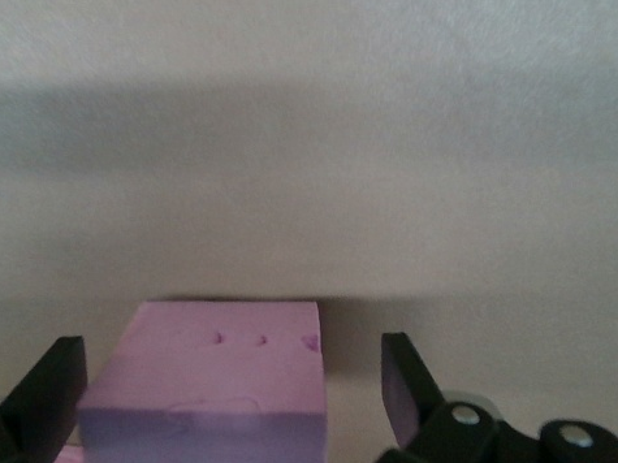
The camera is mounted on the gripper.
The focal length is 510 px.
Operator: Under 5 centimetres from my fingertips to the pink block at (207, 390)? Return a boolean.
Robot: True
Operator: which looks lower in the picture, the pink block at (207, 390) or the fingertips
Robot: The pink block at (207, 390)
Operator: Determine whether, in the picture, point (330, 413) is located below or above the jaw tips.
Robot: Below
